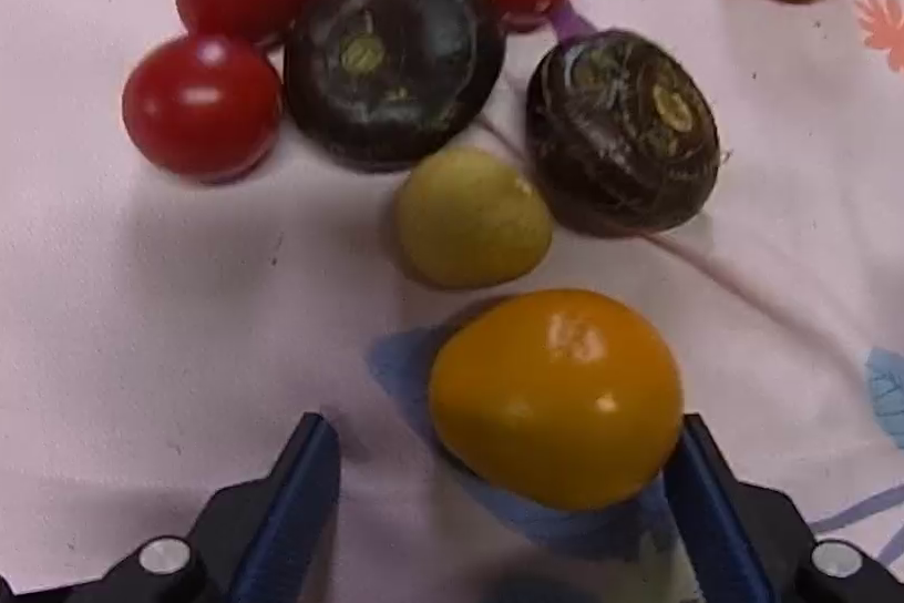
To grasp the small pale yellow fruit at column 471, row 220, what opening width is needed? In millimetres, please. 28
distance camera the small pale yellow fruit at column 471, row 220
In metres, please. 0.116
